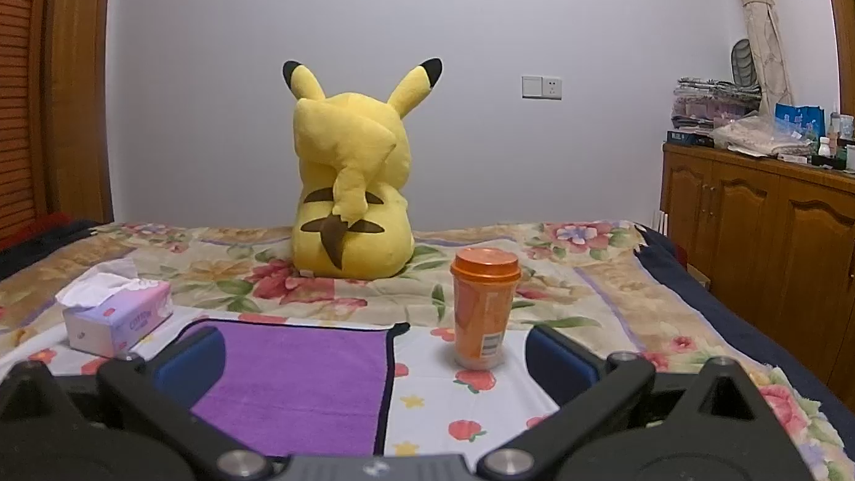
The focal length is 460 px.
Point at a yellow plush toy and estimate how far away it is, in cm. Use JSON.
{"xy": [349, 139], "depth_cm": 77.9}
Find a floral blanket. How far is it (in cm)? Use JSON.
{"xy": [585, 284], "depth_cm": 79.8}
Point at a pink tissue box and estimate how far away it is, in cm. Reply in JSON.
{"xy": [106, 328], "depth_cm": 47.5}
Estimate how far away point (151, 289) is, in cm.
57.8
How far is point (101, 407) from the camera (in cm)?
7.6
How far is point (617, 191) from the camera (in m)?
1.741
